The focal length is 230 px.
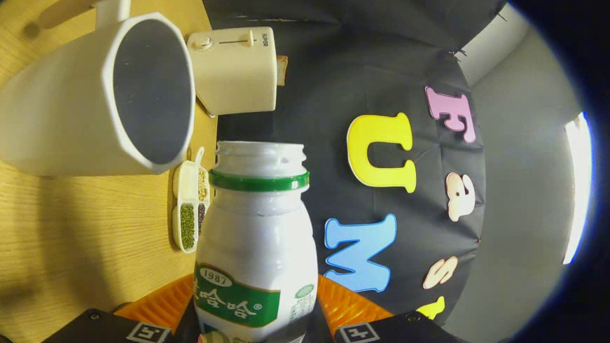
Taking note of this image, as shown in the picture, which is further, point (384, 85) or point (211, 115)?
point (384, 85)

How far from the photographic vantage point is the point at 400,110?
96.0 centimetres

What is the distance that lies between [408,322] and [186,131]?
6.45 inches

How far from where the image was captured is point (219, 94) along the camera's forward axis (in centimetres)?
46.7

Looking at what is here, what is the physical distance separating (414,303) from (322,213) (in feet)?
2.35

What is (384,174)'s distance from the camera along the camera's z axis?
864 mm

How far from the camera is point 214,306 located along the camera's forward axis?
0.08 m

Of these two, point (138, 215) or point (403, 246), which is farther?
point (403, 246)

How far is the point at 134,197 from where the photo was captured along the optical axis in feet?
0.71

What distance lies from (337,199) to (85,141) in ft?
2.56

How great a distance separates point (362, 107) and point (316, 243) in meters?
0.64

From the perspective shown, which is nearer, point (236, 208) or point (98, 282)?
point (236, 208)

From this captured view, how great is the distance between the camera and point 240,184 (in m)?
0.08

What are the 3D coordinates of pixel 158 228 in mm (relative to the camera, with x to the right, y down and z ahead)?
(-207, 94, 272)

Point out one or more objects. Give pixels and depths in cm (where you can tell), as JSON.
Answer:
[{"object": "bottle", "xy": [255, 258], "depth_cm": 7.6}, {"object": "white cup", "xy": [98, 104], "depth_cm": 4.6}, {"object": "little divided dish", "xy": [189, 206], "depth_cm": 36.3}, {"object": "wooden table", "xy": [35, 237]}, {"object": "small cream toaster", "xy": [234, 69]}]

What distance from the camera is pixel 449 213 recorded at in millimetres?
917

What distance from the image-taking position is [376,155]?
2.868 feet

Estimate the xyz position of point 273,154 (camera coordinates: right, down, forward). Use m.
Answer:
(-0.011, -0.007, 0.082)
